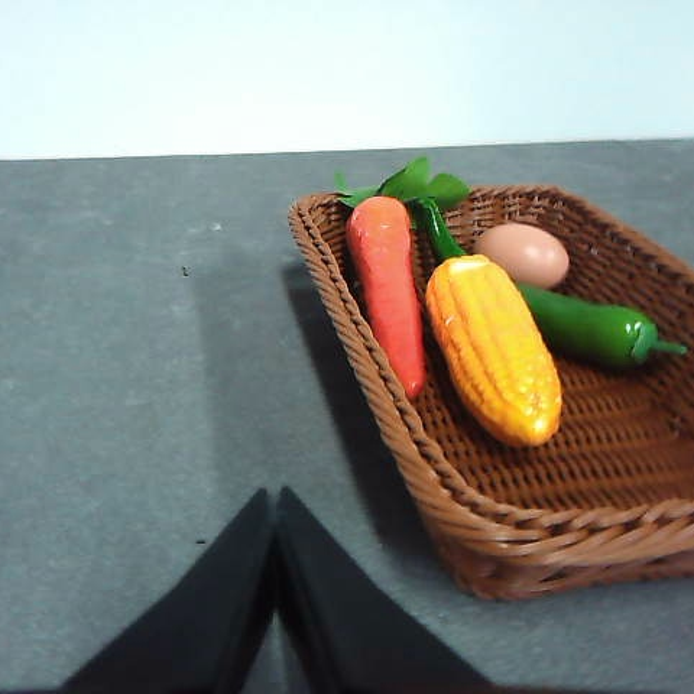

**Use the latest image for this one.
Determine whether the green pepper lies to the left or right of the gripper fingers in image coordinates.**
right

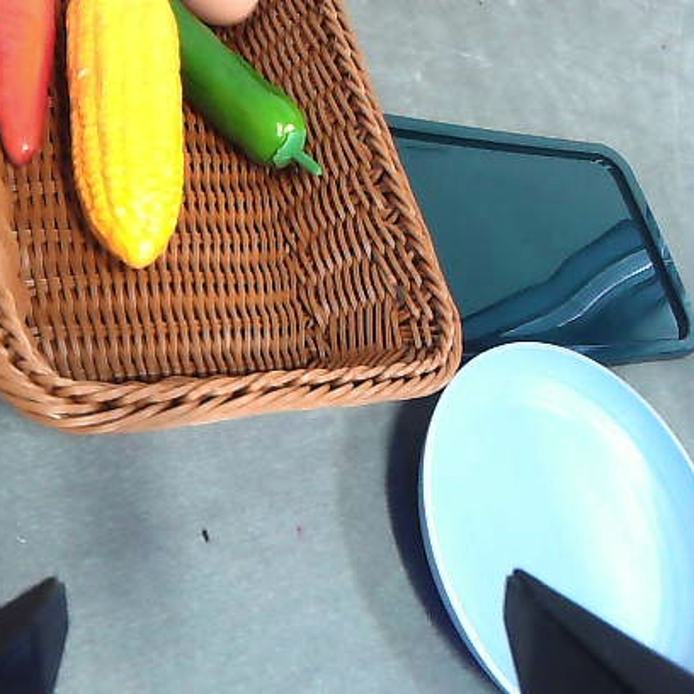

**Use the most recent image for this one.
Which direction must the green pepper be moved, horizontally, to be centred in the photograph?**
right

